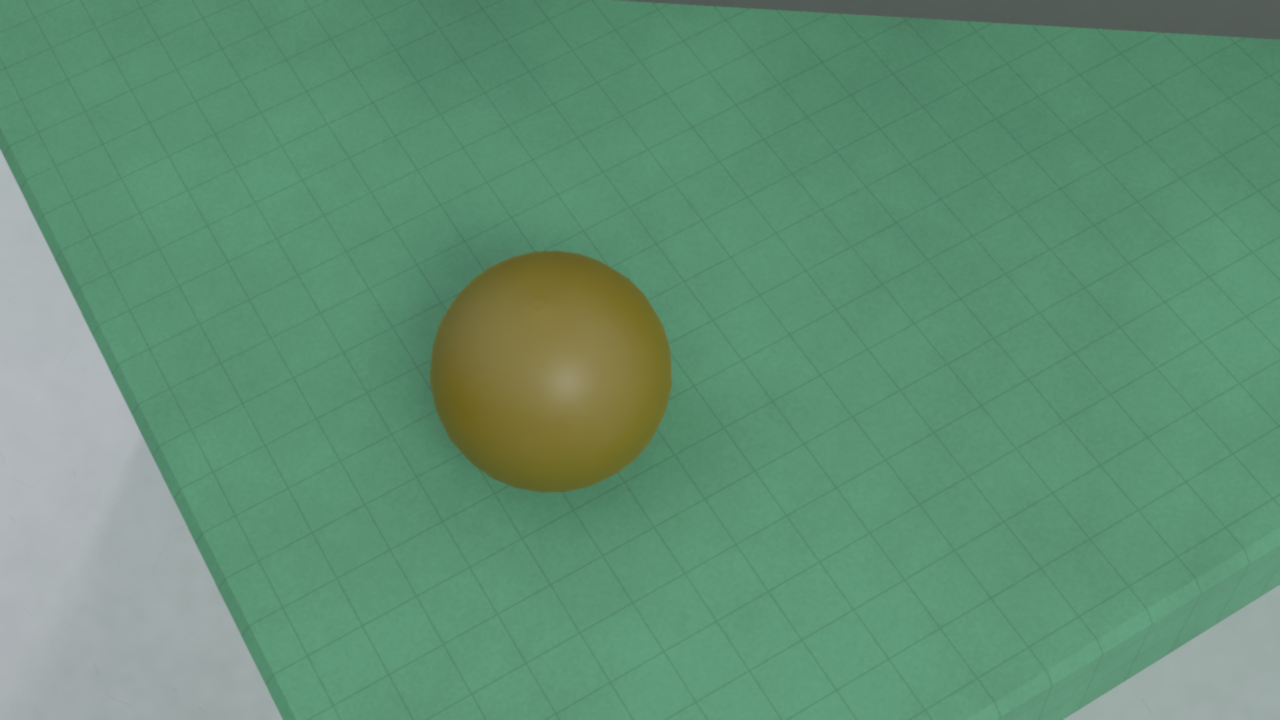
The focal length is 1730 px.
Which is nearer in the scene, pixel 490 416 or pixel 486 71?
pixel 490 416

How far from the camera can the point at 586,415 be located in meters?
0.27

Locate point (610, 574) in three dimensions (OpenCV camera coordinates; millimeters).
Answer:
(-5, 36, 288)

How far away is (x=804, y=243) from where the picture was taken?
0.32 metres

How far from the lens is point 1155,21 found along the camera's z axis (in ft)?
1.11

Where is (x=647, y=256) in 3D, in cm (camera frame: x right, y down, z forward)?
(0.1, -1.9, 32.1)

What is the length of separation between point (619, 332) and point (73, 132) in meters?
0.14

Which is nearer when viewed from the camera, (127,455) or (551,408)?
(551,408)

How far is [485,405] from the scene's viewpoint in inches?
10.59

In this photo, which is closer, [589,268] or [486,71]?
[589,268]

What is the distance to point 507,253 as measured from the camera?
1.060 ft

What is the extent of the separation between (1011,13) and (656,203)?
0.08 meters

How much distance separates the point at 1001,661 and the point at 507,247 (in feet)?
0.39

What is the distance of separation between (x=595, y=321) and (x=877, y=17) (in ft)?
0.38

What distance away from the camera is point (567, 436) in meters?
0.27

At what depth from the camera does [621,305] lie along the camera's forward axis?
27.3cm

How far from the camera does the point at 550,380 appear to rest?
26.6 centimetres

